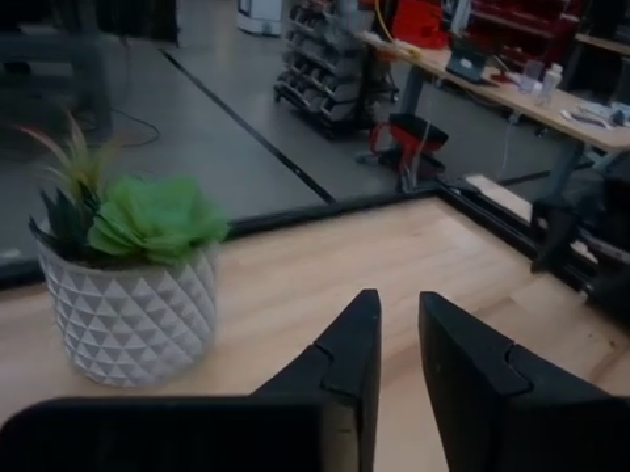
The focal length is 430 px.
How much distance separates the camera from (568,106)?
2017mm

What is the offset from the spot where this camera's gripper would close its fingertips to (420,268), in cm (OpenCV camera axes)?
(12.8, 2.5, 48.0)

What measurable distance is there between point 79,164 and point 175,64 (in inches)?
172.75

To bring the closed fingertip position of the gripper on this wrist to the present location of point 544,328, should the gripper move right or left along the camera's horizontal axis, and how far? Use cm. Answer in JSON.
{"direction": "right", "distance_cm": 27.2}

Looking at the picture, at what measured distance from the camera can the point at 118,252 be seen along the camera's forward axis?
0.31 metres

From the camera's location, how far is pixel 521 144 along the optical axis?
3.62 m

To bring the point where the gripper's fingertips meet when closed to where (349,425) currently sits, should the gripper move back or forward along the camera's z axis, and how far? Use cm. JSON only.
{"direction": "back", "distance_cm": 5.6}

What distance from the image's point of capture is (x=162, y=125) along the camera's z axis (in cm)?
302.8

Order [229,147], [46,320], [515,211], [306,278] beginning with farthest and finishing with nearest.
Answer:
1. [229,147]
2. [515,211]
3. [306,278]
4. [46,320]

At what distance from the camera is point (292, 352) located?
17.28 inches

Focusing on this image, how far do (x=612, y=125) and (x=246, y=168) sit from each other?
2.02 meters

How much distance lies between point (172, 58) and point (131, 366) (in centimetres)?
462.8

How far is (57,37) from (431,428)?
9.683 ft

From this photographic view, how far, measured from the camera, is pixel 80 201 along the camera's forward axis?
1.058ft

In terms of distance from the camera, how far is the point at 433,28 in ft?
8.55

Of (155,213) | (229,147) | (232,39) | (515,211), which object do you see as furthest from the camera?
(232,39)

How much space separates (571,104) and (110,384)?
7.896ft

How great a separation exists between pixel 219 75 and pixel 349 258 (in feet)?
13.30

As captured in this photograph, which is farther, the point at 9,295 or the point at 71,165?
the point at 9,295

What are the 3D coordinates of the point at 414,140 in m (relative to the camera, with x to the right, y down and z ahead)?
(0.648, -0.619, 2.717)

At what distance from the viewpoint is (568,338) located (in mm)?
504

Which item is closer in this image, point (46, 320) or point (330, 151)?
point (46, 320)

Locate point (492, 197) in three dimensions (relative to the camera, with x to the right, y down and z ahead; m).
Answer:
(0.351, -0.077, 0.806)

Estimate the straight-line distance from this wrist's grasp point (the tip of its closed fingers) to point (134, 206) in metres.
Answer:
0.27

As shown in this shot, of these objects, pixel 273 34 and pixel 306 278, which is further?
pixel 273 34

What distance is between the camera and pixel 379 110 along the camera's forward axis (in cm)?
336.8

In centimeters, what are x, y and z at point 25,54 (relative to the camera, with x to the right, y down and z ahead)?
(-162.2, -102.6, 257.1)
